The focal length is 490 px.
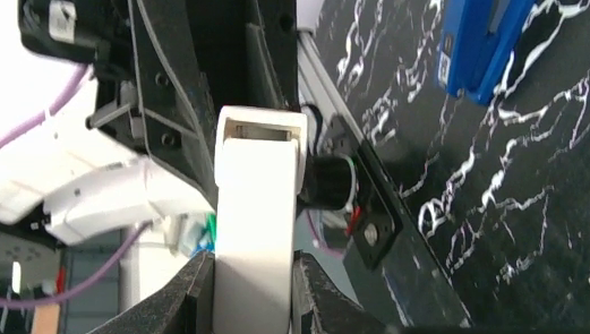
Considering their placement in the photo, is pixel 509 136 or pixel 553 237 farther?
pixel 509 136

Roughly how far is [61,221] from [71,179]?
0.082 metres

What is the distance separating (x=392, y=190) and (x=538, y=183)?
175 millimetres

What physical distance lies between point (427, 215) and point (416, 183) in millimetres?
34

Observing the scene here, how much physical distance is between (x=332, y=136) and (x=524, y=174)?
29.8 cm

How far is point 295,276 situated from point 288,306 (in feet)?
0.042

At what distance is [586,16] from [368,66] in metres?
0.263

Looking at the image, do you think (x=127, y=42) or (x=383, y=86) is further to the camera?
(x=383, y=86)

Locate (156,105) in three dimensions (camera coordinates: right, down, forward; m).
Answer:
(-0.063, -0.028, 0.225)

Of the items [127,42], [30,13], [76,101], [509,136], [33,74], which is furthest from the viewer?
[33,74]

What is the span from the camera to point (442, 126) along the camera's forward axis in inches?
16.49

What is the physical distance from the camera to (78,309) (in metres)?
2.429

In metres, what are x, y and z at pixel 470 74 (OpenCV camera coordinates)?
(0.124, -0.065, 0.358)

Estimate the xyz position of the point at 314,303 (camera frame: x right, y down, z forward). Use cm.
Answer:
(0.4, 2.7, 9.5)

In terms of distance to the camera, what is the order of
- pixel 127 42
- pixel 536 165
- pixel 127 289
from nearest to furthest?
pixel 127 42 < pixel 536 165 < pixel 127 289

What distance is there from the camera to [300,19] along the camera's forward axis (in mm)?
724

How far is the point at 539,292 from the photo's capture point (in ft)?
1.017

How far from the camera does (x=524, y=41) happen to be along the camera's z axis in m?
0.343

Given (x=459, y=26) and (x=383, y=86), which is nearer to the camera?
(x=459, y=26)

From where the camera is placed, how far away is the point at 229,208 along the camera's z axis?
137mm

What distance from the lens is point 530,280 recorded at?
0.317 meters

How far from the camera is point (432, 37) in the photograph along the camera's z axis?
44.2 centimetres

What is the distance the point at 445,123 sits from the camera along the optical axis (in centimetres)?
41.5
